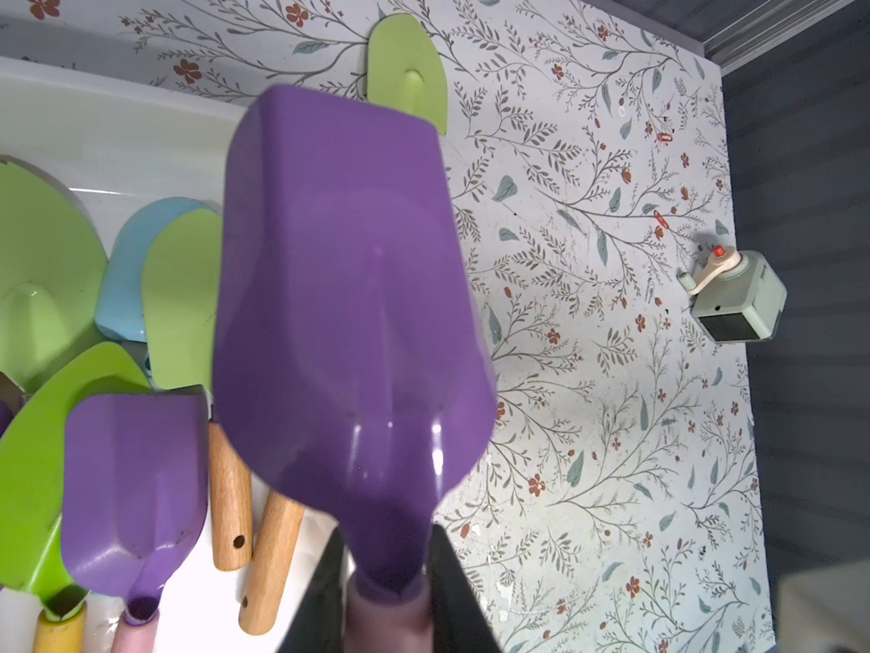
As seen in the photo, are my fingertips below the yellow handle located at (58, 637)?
No.
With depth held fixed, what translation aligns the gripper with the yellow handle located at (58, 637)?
Needs 13.9 cm left and 9.2 cm down to point at the yellow handle located at (58, 637).
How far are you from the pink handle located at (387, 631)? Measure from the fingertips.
Something like 2.7 cm.
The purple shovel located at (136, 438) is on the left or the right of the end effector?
Left, as far as I can tell.
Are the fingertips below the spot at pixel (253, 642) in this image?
No.
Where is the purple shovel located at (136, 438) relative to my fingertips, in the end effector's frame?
The TCP reaches the purple shovel located at (136, 438) after a tool-frame translation of 11.7 cm left, 3.3 cm down and 7.3 cm forward.
